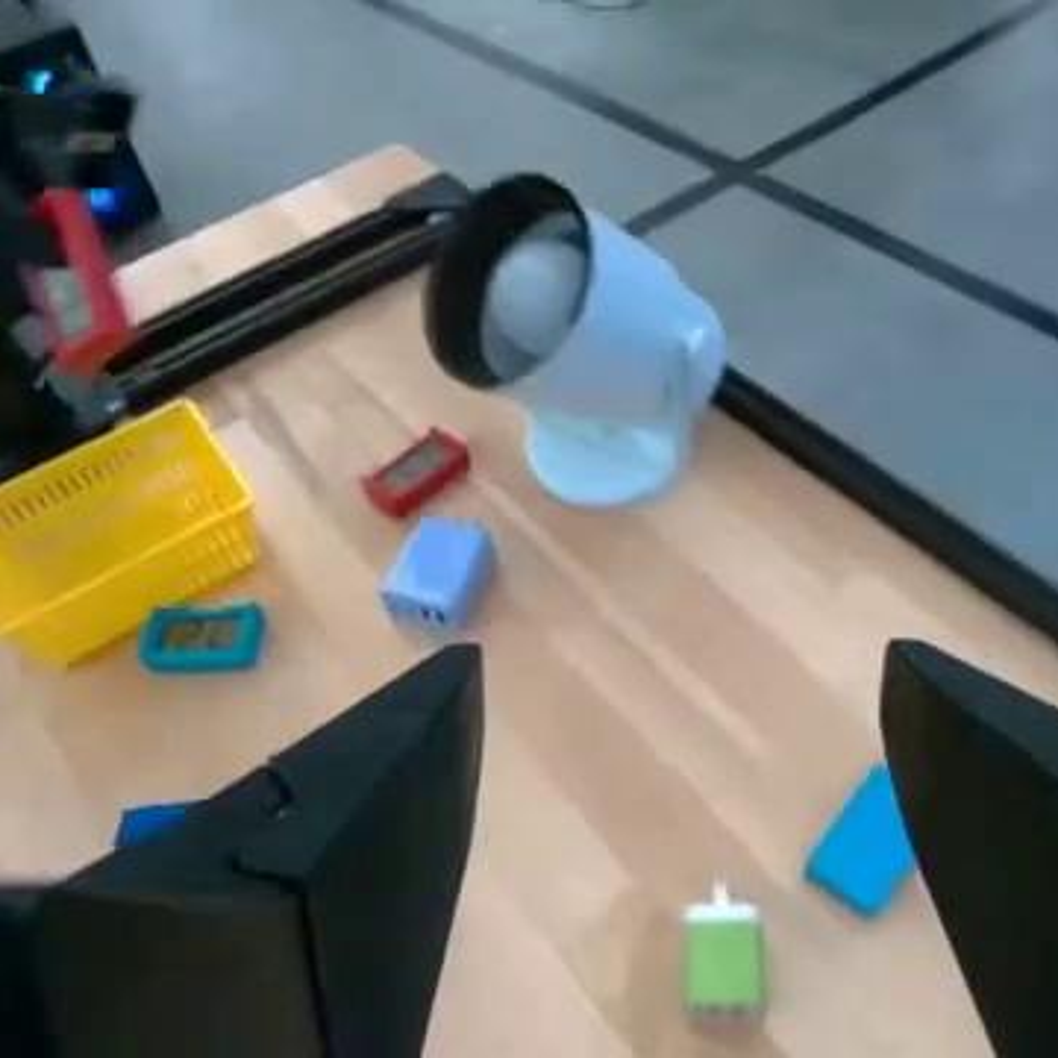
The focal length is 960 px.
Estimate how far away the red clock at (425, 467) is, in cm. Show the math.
Real size: about 6.6 cm
Edge pixels: (373, 505), (460, 443)
Apparent size = sqrt((460 - 373)^2 + (505 - 443)^2) = 107 px
Depth = focal length * real size / apparent size = 960 * 6.6 / 107 = 59.2 cm
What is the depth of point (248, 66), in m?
3.120
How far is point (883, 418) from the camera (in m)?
1.803
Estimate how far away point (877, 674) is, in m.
0.489
